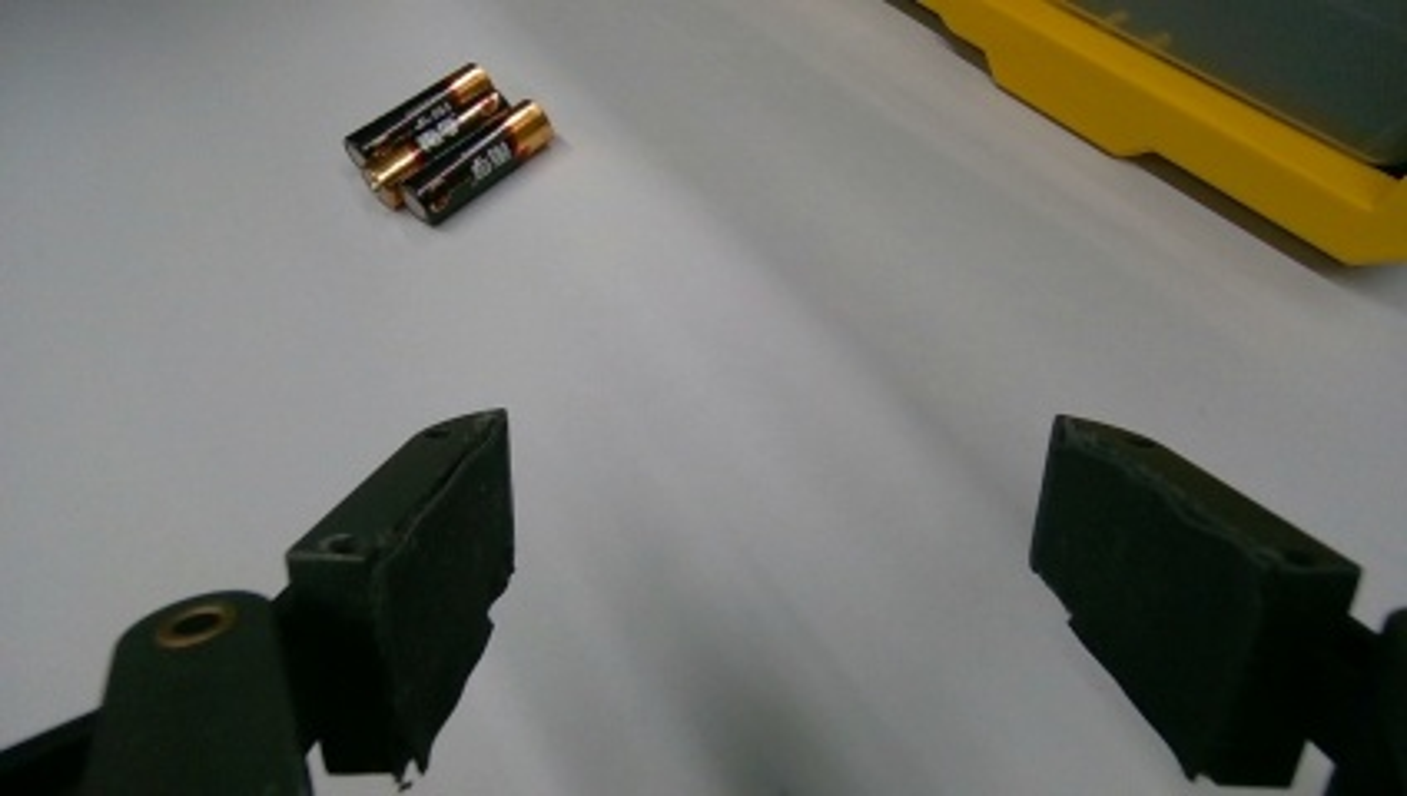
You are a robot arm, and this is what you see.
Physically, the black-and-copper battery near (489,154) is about 5.0 cm in length.
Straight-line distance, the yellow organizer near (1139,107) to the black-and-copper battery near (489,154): 19.2 cm.
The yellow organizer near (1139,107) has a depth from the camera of 20.9 cm.
